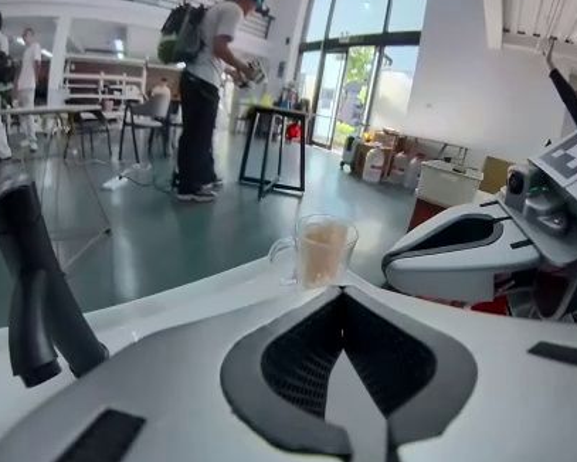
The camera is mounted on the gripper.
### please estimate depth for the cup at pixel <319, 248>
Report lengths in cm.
27.5

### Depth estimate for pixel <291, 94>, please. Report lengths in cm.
457.6

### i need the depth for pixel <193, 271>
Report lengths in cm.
102.5

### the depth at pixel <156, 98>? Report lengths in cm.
196.4

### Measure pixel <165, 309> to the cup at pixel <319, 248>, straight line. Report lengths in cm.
20.5

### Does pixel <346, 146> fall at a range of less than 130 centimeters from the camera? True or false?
False.

